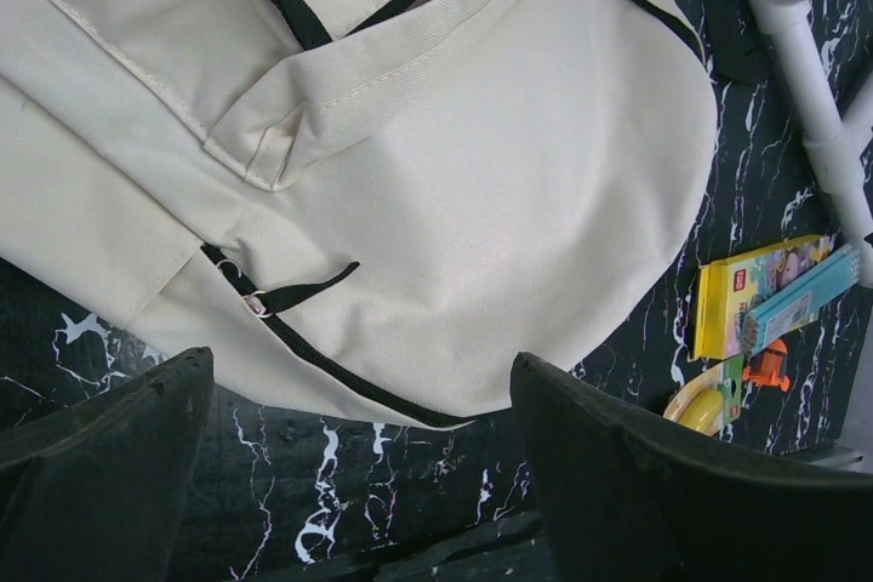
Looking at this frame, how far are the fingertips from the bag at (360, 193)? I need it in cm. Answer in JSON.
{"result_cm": 10.6}
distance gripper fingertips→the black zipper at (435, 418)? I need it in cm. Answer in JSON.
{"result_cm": 10.5}
